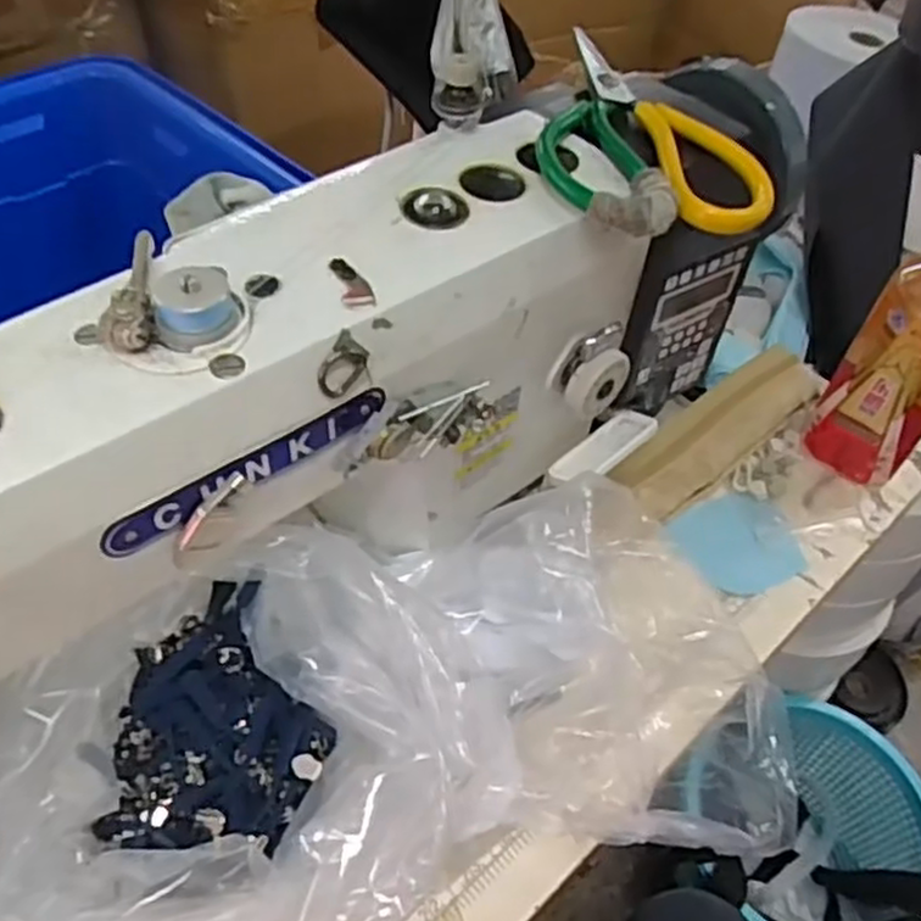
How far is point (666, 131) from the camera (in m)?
0.403
